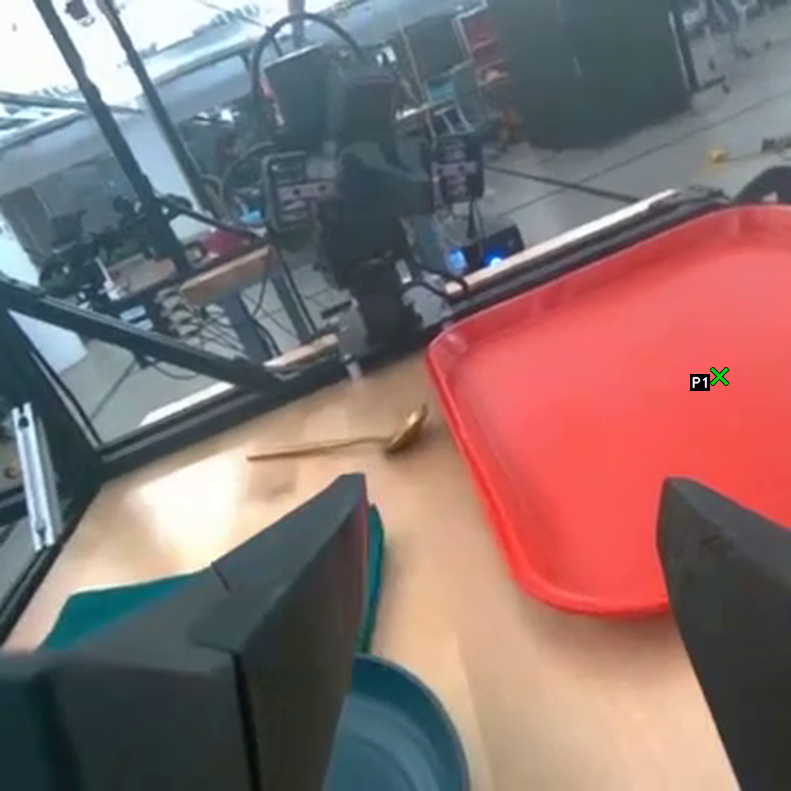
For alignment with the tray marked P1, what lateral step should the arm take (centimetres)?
17.1 to the right
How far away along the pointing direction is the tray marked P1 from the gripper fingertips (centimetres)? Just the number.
36.1
